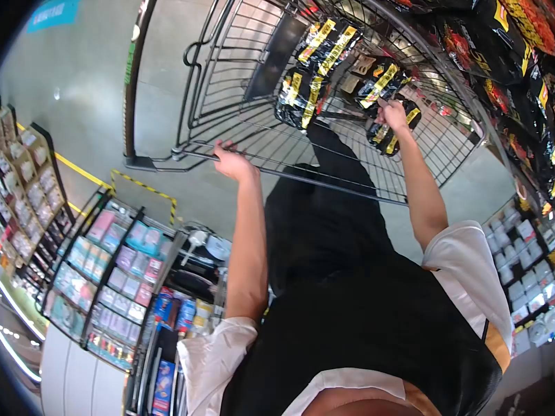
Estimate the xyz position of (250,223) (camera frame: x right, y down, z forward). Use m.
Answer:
(-0.050, 0.029, 0.402)

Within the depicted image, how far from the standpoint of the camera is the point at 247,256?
1.237 ft

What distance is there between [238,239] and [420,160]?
0.411 meters

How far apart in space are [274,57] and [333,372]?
0.661 m

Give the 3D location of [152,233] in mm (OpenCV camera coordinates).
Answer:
(-1252, 253, 1869)

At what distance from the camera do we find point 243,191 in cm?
42.3

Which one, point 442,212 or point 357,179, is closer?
point 442,212

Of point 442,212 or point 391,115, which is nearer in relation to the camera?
point 442,212

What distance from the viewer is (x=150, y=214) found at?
195.6 centimetres

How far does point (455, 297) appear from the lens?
15.6 cm

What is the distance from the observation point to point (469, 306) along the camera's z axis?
0.134 meters

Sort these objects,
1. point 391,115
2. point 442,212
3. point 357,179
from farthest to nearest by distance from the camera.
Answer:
point 357,179, point 391,115, point 442,212

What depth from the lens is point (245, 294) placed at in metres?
0.340

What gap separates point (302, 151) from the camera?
1.518 m

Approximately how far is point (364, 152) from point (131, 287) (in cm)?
205.5

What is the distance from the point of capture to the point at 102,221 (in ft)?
5.331

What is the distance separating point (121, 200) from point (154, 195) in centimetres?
54.9

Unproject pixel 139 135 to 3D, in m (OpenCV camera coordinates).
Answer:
(-1.305, -0.664, 1.615)

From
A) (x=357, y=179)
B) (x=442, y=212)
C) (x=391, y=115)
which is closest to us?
(x=442, y=212)

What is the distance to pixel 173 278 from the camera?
6.981 feet

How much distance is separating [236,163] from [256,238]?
0.533ft

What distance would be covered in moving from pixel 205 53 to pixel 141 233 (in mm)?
2027
